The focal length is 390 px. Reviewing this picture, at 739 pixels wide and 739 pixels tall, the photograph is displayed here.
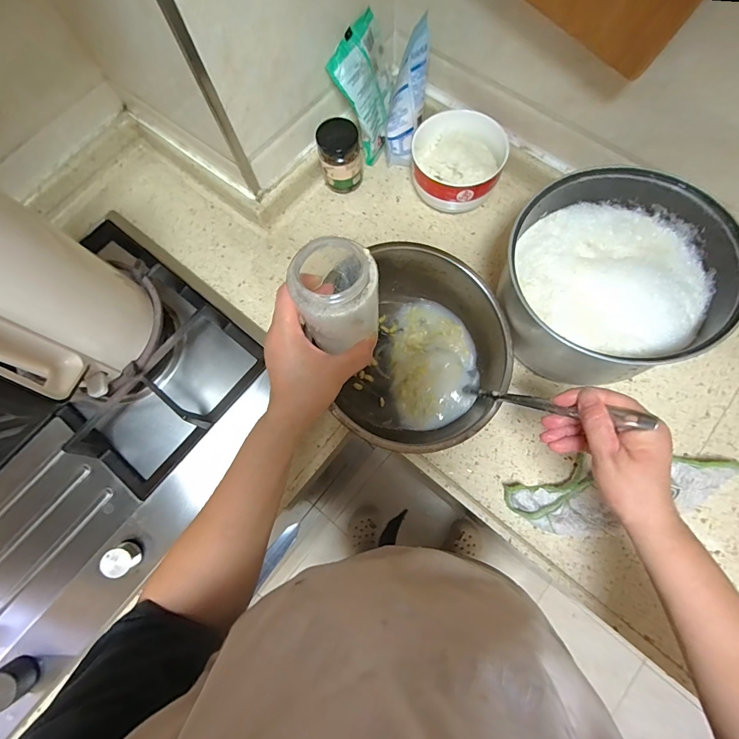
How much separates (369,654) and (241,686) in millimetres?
76

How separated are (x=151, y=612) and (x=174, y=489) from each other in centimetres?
21.8

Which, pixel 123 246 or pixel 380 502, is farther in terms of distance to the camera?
pixel 380 502

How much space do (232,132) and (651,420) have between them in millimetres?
538

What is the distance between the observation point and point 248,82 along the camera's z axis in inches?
17.86

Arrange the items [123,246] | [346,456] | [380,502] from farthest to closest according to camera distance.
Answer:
1. [380,502]
2. [346,456]
3. [123,246]

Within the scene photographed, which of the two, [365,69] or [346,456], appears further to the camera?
[346,456]

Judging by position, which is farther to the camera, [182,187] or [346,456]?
[346,456]

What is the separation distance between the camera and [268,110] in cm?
49.8

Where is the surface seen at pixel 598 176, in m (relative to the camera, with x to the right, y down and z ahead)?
(0.254, -0.214, 0.430)

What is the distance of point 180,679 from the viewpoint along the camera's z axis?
23.6cm

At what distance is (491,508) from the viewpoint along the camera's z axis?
1.563 feet

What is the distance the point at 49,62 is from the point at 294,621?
0.768 meters

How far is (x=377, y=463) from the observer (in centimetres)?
125.6

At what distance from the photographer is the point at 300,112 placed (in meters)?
0.541

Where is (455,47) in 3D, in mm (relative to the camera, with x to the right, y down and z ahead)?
(119, -444, 538)

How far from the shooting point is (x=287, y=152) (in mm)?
570

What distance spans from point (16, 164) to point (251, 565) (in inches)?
26.31

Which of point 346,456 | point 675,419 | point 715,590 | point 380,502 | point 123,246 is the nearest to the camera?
point 715,590

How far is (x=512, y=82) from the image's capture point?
1.740ft

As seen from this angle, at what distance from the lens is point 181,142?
60.7 cm

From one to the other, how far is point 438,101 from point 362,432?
21.23 inches

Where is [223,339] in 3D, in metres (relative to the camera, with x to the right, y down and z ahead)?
(-0.205, -0.043, 0.556)
